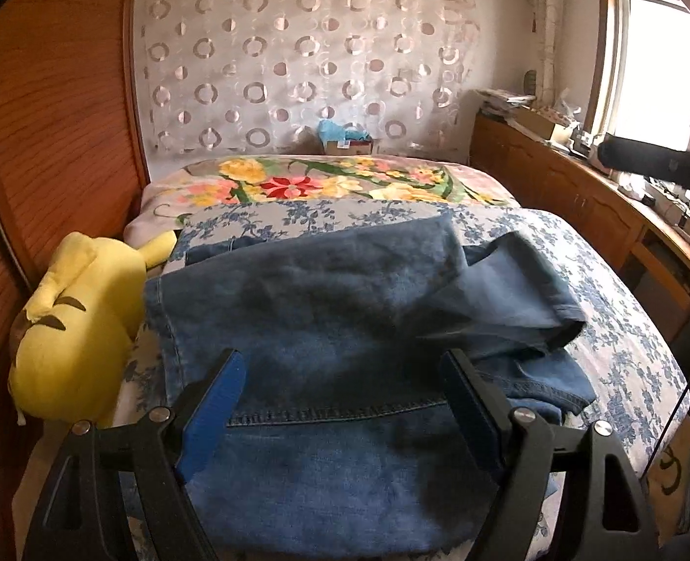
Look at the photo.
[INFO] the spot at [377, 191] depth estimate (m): 1.07
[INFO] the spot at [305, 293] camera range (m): 0.23
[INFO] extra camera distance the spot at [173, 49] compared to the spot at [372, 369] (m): 1.02
